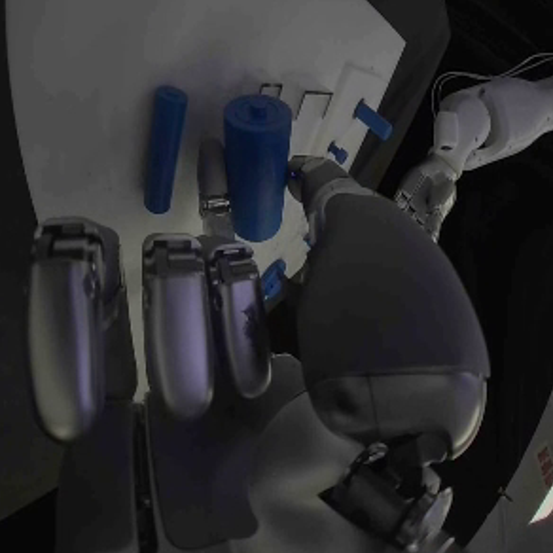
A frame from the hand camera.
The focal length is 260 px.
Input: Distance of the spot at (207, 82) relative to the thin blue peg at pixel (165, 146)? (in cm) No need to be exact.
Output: around 4 cm
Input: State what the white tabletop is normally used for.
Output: Holding objects to work on
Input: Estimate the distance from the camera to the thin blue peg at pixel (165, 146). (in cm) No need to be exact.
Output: around 10 cm
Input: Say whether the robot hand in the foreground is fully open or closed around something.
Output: Closed around something
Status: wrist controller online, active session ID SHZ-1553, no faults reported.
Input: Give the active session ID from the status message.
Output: SHZ-1553
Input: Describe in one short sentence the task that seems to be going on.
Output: A robot hand is handling a thick blue cylinder above a white table.
